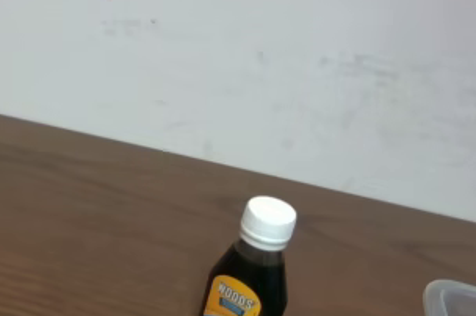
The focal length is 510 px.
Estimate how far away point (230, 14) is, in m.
0.535
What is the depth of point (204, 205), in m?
0.526
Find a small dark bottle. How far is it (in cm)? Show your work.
Pixel: (245, 304)
Endpoints: (211, 271), (286, 289)
Size in the image = sqrt((286 - 211)**2 + (289 - 271)**2) = 77 px
Actual size ~ 4.7 cm
Distance from the camera = focal length * actual size / size in the image = 510 * 4.7 / 77 = 31.1 cm
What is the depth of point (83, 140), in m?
0.620
